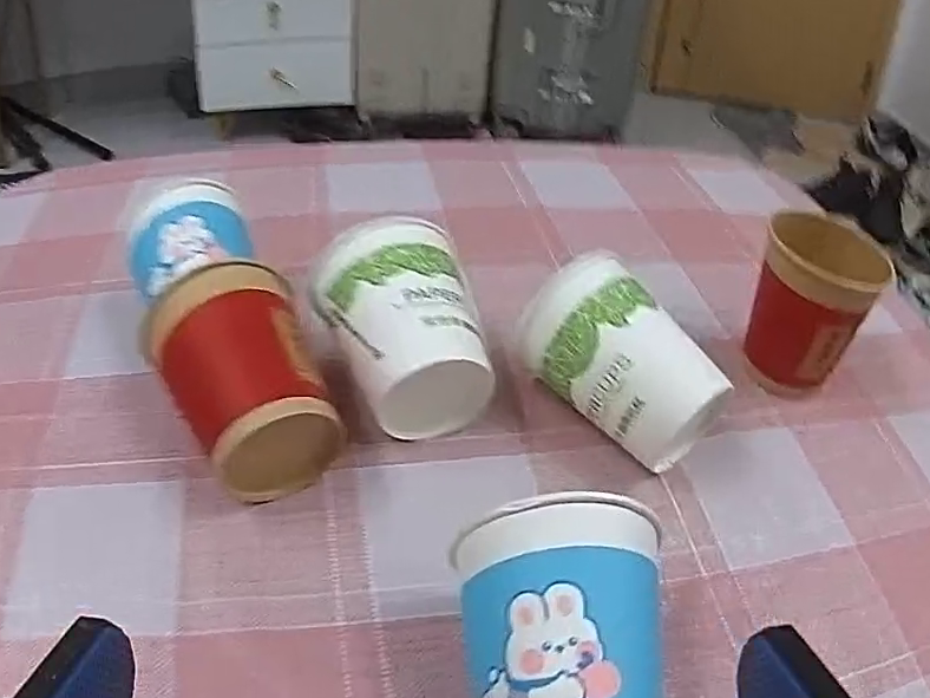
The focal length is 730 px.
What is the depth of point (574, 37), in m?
1.453
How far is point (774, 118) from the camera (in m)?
2.162
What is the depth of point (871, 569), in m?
0.290
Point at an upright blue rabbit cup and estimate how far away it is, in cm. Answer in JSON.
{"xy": [561, 643], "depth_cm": 19.7}
